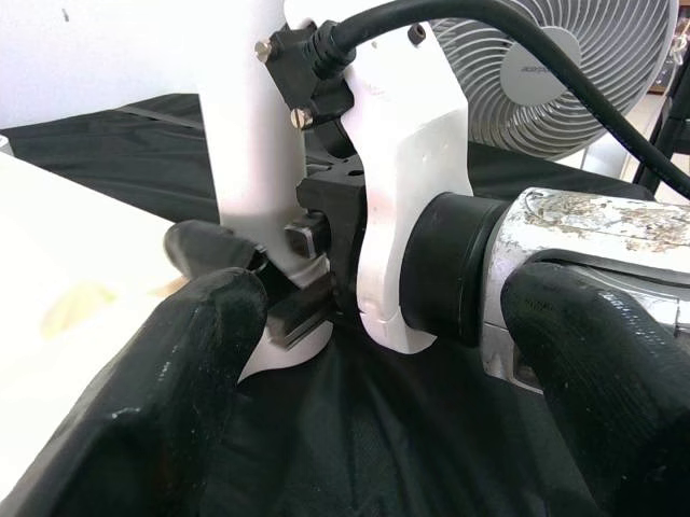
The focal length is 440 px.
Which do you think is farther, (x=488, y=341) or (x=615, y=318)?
(x=488, y=341)

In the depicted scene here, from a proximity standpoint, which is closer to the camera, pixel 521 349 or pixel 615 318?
pixel 615 318

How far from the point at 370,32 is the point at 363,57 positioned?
0.41 inches

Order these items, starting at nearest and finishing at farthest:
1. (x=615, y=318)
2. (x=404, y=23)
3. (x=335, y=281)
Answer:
(x=615, y=318) < (x=404, y=23) < (x=335, y=281)

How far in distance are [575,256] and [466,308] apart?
0.03m

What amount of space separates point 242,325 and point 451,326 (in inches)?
2.33

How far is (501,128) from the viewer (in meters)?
0.45

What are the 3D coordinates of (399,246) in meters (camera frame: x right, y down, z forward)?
(0.014, -0.003, 0.122)

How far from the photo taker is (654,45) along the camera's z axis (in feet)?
1.20

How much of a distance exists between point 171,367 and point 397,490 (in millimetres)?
118

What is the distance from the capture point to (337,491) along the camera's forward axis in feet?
0.49

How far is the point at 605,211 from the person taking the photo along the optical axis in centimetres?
10.4

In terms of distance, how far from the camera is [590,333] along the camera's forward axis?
2.74 inches

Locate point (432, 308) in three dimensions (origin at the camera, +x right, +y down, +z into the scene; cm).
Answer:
(2.3, 1.4, 12.1)

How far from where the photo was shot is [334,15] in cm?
10.3

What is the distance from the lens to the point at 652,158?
145mm

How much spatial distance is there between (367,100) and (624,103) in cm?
39.0

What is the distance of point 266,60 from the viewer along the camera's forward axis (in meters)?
0.11

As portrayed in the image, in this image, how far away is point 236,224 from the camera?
0.541ft

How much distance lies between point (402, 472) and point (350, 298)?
0.228 ft

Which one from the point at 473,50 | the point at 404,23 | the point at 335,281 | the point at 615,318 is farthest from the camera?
the point at 473,50

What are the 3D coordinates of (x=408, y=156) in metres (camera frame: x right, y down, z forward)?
(0.016, -0.026, 0.114)

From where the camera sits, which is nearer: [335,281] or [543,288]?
[543,288]
